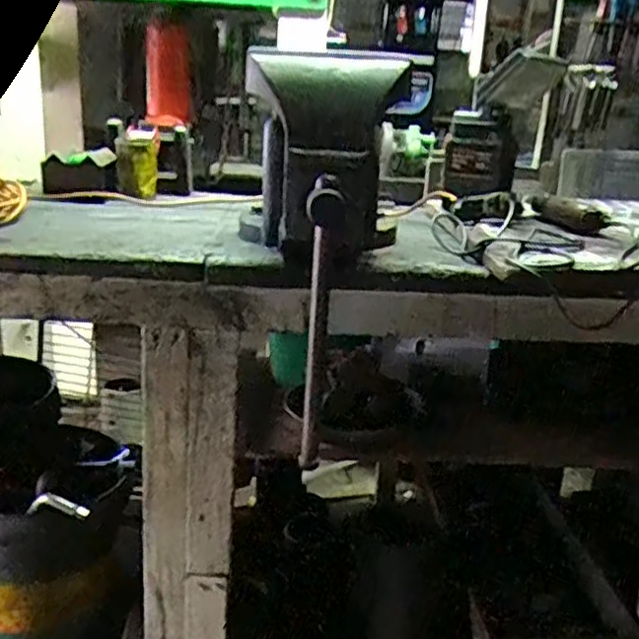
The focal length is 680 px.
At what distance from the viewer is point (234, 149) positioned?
1.945 m

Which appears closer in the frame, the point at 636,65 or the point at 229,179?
the point at 636,65

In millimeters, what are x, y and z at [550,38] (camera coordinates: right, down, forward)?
(464, -563, 1370)

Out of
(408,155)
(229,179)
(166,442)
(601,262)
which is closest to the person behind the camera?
(601,262)

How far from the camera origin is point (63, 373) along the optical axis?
170.0cm

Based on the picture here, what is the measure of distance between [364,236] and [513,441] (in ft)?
1.962

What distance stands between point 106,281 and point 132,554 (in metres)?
0.518

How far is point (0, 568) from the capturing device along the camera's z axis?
1.088m

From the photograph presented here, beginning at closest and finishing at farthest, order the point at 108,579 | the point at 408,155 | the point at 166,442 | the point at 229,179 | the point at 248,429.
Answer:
the point at 166,442 < the point at 108,579 < the point at 248,429 < the point at 408,155 < the point at 229,179

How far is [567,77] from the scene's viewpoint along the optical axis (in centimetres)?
129.9

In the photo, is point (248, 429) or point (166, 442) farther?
point (248, 429)

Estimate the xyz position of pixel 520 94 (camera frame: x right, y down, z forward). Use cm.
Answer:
(37.9, -42.6, 129.0)

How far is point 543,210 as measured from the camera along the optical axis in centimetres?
121.9

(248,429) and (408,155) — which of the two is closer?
(248,429)

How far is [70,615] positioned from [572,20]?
145.2cm

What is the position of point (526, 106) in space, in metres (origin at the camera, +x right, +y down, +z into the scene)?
(0.409, -0.423, 1.351)

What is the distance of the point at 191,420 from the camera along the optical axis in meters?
1.009

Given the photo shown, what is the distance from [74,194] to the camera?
1319 millimetres

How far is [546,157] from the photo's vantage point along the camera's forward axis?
1397 mm

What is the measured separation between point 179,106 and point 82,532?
1023 mm

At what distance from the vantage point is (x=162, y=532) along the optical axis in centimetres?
106.2

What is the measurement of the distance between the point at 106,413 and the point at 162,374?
86.2 cm

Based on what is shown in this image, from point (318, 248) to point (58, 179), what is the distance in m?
0.775
